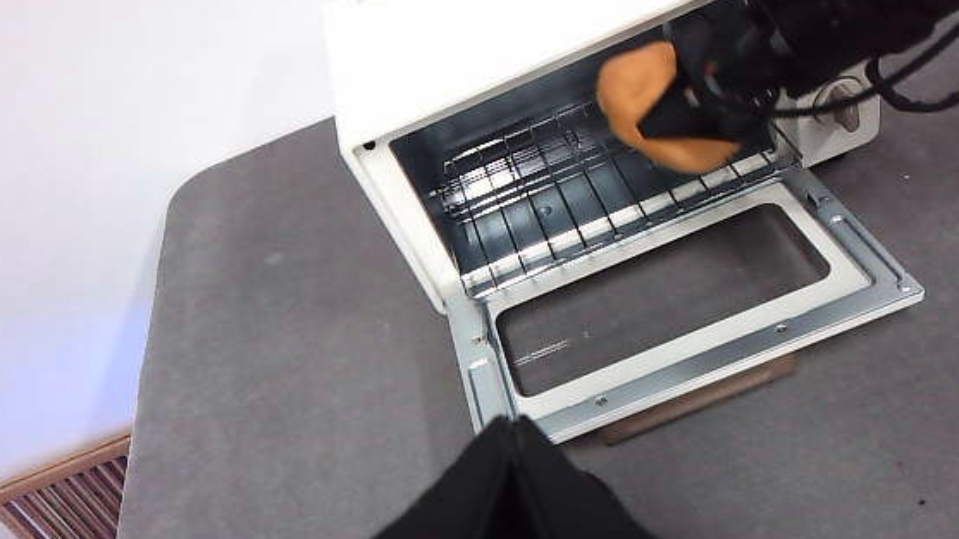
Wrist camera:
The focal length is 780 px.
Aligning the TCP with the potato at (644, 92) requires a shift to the right.
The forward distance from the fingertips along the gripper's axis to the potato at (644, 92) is 15.5 in.
